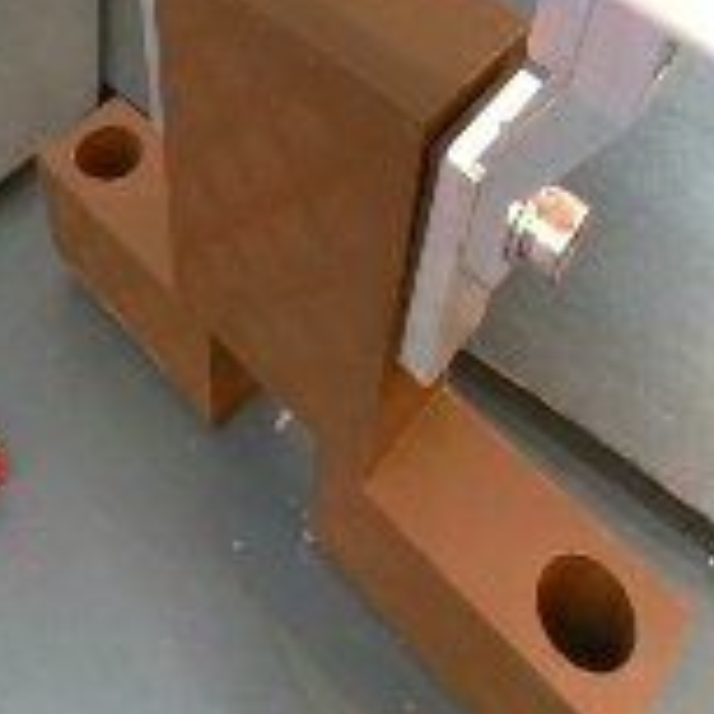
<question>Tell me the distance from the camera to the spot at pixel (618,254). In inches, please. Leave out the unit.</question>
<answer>7.9</answer>
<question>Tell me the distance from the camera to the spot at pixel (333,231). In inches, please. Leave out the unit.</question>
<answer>5.3</answer>
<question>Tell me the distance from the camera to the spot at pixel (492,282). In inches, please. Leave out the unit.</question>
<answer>4.8</answer>
